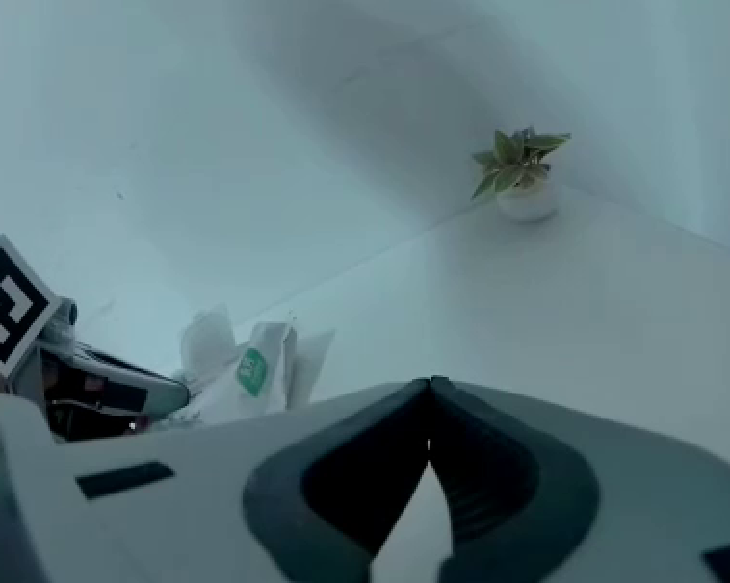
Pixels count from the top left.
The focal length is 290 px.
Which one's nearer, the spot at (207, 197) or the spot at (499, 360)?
spot at (499, 360)
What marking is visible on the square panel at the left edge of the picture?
It bears a black-and-white blocky pattern resembling a fiducial marker.
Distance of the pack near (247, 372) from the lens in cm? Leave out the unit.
21.3
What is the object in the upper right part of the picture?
A small potted plant
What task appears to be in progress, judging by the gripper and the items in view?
Unclear; the gripper is closed and empty
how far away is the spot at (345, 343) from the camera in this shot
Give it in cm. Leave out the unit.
25.3
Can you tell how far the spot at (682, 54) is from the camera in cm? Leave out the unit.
16.4
